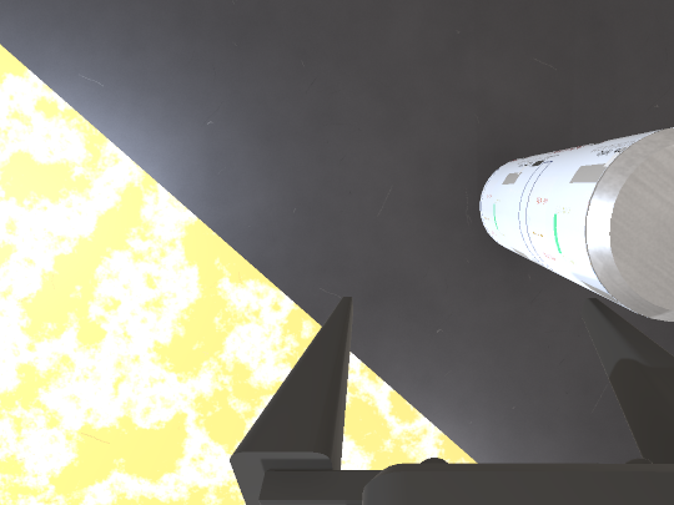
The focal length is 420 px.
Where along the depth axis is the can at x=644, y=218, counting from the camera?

~11 cm

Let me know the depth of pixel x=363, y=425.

~26 cm

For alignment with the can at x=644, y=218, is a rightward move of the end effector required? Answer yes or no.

yes

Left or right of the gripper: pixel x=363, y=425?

left

